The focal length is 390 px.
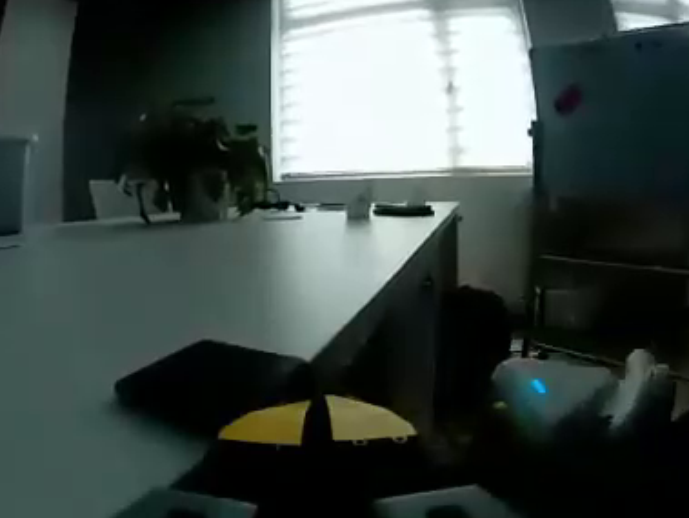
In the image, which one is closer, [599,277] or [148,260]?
[148,260]

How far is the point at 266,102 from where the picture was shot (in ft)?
7.22

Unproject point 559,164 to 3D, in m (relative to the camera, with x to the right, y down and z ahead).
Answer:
(0.802, -0.325, 1.238)

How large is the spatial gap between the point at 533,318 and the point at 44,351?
1.63 m

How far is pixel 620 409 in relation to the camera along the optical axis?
0.10 meters

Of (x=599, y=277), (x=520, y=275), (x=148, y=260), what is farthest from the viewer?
(x=520, y=275)

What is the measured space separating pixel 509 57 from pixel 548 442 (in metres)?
2.21

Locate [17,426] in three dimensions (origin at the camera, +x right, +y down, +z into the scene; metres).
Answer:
(-0.100, 0.057, 0.079)

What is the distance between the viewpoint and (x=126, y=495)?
0.07 m

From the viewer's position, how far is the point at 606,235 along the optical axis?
1.17 meters

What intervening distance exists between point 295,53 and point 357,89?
19.88 inches

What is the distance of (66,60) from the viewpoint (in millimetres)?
2221

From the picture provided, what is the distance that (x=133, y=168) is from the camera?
0.80m

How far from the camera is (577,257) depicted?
125.8cm

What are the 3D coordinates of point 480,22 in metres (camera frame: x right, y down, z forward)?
(0.805, -1.303, 1.783)

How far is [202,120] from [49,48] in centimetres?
266.4

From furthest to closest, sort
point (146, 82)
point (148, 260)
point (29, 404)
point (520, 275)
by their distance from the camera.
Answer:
point (146, 82) → point (520, 275) → point (148, 260) → point (29, 404)

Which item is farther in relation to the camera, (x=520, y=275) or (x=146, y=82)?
(x=146, y=82)

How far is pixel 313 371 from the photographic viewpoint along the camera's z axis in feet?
0.49

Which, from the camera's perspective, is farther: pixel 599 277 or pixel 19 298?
pixel 599 277

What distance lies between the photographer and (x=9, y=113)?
1859 mm

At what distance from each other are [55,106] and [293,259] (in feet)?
10.30

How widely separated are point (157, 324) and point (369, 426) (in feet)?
0.45
